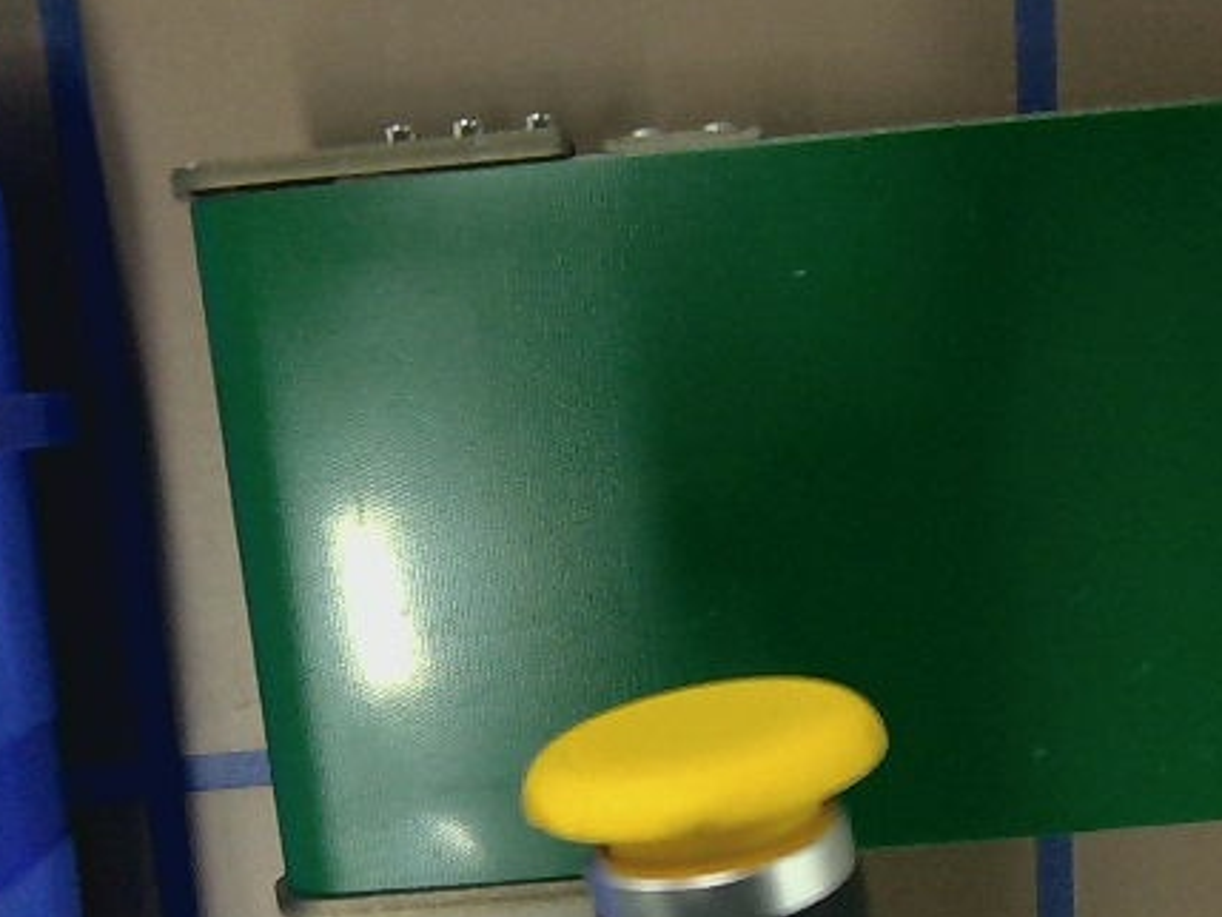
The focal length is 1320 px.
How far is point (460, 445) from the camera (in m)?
0.270
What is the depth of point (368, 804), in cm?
28.2
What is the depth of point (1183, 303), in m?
0.267
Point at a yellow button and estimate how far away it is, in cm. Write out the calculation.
Pixel: (702, 778)
Edge pixels: (528, 811), (884, 746)
Size in the image = √((884 - 528)² + (811 - 746)²) = 362 px
Actual size ≈ 4.4 cm
Depth = focal length · actual size / size in the image = 1320 · 4.4 / 362 = 16.0 cm
